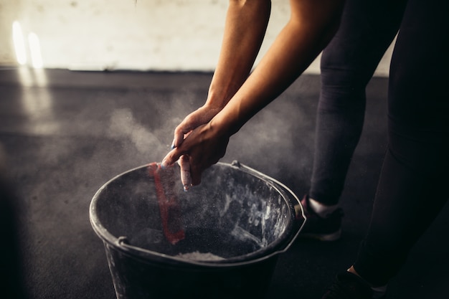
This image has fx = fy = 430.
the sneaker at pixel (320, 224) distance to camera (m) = 1.25
